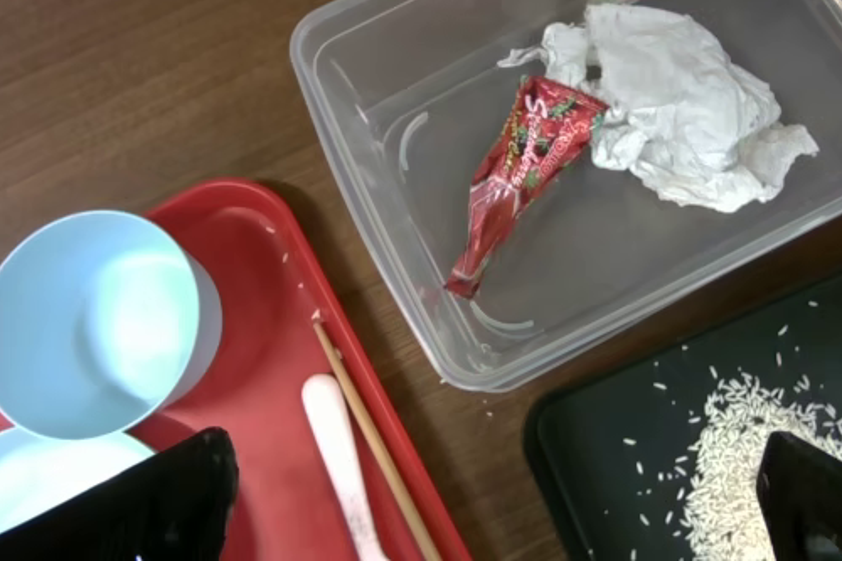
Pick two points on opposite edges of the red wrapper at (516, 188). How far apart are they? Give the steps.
Real size ≈ 13.3 cm
Edge pixels: (461, 295), (568, 88)
Apparent size = sqrt((568 - 461)^2 + (295 - 88)^2) = 233 px
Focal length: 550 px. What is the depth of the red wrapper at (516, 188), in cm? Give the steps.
Depth = focal length * real size / apparent size = 550 * 13.3 / 233 = 31.4 cm
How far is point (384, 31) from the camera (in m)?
0.27
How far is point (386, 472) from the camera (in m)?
0.30
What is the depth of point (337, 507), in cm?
30.2
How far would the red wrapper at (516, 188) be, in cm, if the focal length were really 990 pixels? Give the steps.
Depth = focal length * real size / apparent size = 990 * 13.3 / 233 = 56.5 cm
